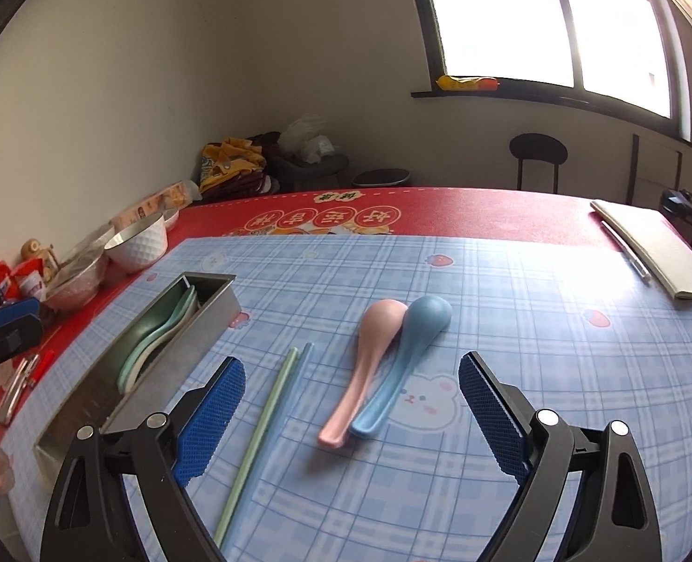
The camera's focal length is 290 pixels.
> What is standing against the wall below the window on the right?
A dark chair
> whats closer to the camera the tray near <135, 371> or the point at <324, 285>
Should be the tray near <135, 371>.
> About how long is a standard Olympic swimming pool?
An Olympic swimming pool is 50 metres long.
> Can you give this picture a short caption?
Tableware on a blue checked tablecloth
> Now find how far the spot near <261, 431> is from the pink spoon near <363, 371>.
Approximately 8.3 centimetres.
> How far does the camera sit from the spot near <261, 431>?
Estimated at 16.9 centimetres.
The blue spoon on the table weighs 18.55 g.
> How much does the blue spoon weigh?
The blue spoon weighs 18.55 g.
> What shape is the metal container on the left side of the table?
A long rectangular box
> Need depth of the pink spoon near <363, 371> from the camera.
Close to 19.5 centimetres.
